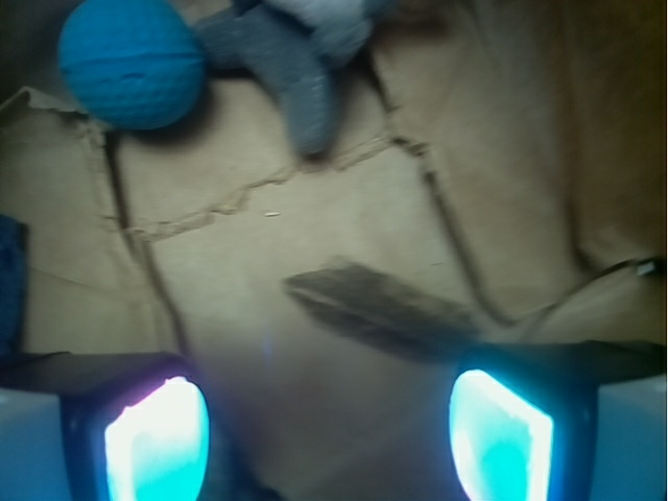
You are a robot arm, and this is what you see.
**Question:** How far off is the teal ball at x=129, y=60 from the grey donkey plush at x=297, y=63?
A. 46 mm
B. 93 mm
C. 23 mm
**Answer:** A.

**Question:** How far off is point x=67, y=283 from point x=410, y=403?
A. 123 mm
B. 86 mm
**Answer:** A.

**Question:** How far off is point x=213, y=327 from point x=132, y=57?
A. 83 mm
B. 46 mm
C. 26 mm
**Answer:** A.

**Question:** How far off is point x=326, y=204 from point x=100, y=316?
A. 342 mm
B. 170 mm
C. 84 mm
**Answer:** C.

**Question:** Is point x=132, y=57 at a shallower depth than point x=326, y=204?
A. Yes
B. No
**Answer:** A.

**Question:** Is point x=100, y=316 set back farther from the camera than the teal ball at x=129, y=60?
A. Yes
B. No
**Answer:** A.

